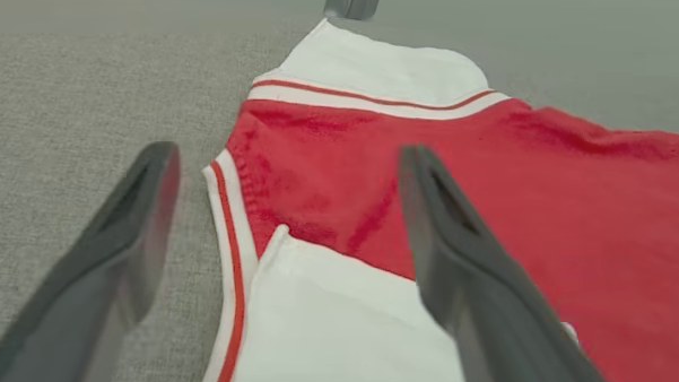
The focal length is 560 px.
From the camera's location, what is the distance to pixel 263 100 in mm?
285

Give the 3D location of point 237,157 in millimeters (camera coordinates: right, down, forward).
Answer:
(-45, -15, 239)

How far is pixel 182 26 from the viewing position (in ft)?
1.163

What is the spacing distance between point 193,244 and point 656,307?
0.199 m

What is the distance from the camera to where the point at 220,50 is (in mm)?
340

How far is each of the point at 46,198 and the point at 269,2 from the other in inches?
23.11

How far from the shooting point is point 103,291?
74 mm

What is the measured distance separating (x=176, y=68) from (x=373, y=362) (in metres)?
0.201

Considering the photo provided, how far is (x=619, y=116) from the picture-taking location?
398 mm

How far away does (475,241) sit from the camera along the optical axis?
3.35 inches

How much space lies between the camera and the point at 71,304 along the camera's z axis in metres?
0.070

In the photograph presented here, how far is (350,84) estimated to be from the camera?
1.096 ft

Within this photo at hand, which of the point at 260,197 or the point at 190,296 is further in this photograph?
the point at 260,197

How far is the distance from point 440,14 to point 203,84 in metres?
0.565

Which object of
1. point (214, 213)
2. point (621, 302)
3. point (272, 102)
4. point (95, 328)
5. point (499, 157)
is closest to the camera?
point (95, 328)

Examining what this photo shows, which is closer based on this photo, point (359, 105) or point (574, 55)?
point (359, 105)

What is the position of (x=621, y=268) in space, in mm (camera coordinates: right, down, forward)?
(126, 34, 270)

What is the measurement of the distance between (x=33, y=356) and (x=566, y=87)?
417 mm

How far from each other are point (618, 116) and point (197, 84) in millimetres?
286

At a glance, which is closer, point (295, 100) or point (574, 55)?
point (295, 100)

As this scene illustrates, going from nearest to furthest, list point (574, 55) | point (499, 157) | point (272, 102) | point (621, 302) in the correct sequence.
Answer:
point (621, 302)
point (272, 102)
point (499, 157)
point (574, 55)

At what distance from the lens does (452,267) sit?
0.083 meters

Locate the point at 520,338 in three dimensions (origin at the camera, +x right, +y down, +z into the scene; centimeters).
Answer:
(2.1, 1.7, 7.1)
